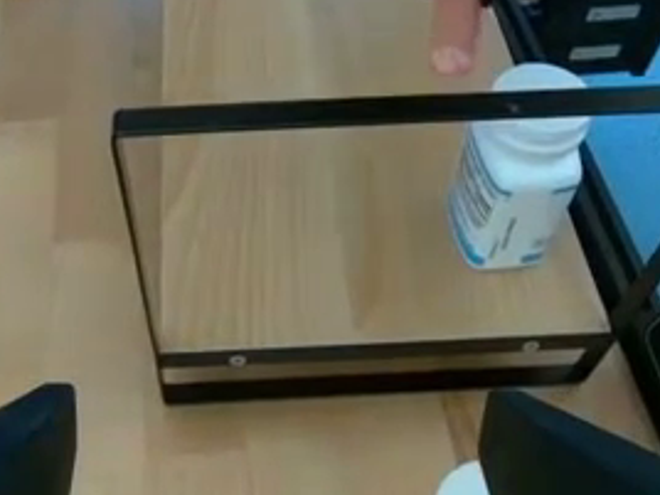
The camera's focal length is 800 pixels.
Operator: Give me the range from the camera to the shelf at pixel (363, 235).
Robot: 15.3 in.
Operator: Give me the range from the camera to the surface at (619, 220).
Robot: 17.9 in.
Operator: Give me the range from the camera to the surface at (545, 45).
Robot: 30.8 in.
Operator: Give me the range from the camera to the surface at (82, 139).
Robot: 18.7 in.
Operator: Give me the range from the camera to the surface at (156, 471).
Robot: 13.9 in.
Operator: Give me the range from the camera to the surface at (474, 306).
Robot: 14.5 in.
